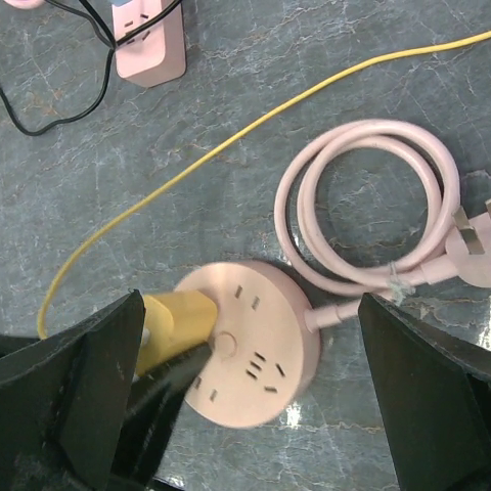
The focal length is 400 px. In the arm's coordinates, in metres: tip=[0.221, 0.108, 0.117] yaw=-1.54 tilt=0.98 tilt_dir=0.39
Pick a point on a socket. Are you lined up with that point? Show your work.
Socket: at (262, 363)
Where the gripper would land if lowered straight down: (328, 285)
Offset right in the picture ≈ -0.033 m
Offset up in the picture ≈ -0.044 m
Picture right, in the arm's axes = (cos(yaw), sin(yaw)) = (cos(-1.54), sin(-1.54)) = (0.031, -1.000)
Picture up, in the arm's axes = (-sin(yaw), cos(yaw)) = (1.000, 0.031)
Move = offset right × picture right + offset up × picture up = -0.033 × (0.031, -1.000) + (-0.044) × (1.000, 0.031) = (-0.045, 0.032) m
New position = tip + move = (0.221, 0.108) + (-0.045, 0.032) = (0.176, 0.140) m
Length of the move = √((-0.045)² + 0.032²) = 0.055 m
Lined up (within 0.02 m)? 0.055 ≥ 0.02, so no
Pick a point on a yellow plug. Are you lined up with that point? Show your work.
Yellow plug: at (180, 317)
Where the gripper would land if lowered straight down: (328, 285)
Offset right in the picture ≈ -0.061 m
Offset up in the picture ≈ -0.015 m
Picture right, in the arm's axes = (cos(yaw), sin(yaw)) = (cos(-1.54), sin(-1.54)) = (0.031, -1.000)
Picture up, in the arm's axes = (-sin(yaw), cos(yaw)) = (1.000, 0.031)
Move = offset right × picture right + offset up × picture up = -0.061 × (0.031, -1.000) + (-0.015) × (1.000, 0.031) = (-0.017, 0.061) m
New position = tip + move = (0.221, 0.108) + (-0.017, 0.061) = (0.204, 0.169) m
Length of the move = √((-0.017)² + 0.061²) = 0.063 m
Lined up (within 0.02 m)? 0.063 ≥ 0.02, so no
